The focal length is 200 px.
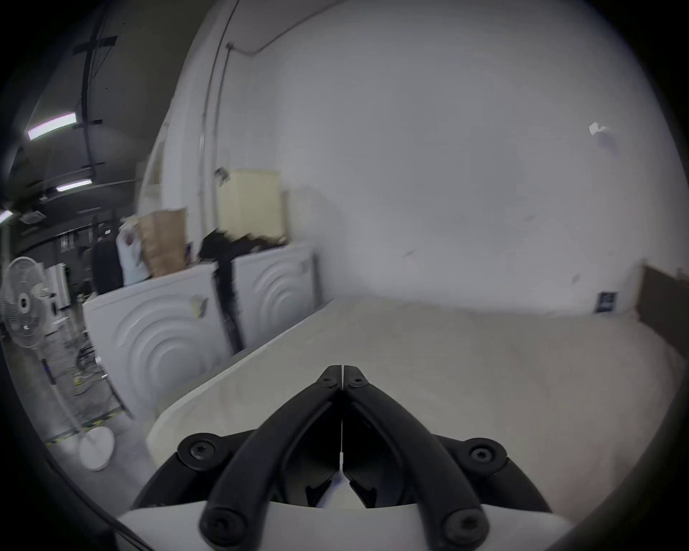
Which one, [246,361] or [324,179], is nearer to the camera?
[246,361]

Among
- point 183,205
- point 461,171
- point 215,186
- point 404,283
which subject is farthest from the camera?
point 215,186

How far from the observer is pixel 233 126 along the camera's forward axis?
1.413m

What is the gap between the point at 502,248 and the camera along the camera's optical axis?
2.678 feet

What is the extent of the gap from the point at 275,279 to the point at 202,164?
1.303 metres

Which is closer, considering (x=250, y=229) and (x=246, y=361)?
(x=246, y=361)

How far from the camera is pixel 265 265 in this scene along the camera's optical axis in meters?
0.958

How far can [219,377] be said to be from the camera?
1.755 feet

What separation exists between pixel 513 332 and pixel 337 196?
1215mm

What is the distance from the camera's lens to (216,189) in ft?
4.744

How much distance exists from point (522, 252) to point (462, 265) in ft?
1.111

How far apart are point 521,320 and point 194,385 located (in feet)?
4.466

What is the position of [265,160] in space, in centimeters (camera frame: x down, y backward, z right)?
(-99.4, -147.8, -67.5)

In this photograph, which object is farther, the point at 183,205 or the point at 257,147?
the point at 257,147

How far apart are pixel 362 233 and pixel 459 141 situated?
0.768 metres

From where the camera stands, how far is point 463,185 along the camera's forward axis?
0.847 m

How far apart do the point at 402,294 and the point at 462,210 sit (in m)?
0.571

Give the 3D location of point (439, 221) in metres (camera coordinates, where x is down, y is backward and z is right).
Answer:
(-0.283, -0.959, 0.487)

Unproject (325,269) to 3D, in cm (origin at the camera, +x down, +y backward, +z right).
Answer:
(-4.6, -140.6, -13.3)

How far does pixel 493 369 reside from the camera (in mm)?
483

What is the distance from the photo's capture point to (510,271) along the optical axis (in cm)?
81.3

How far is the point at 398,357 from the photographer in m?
0.625

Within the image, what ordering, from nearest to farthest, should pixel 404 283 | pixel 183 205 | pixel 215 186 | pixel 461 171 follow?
pixel 461 171 → pixel 404 283 → pixel 183 205 → pixel 215 186
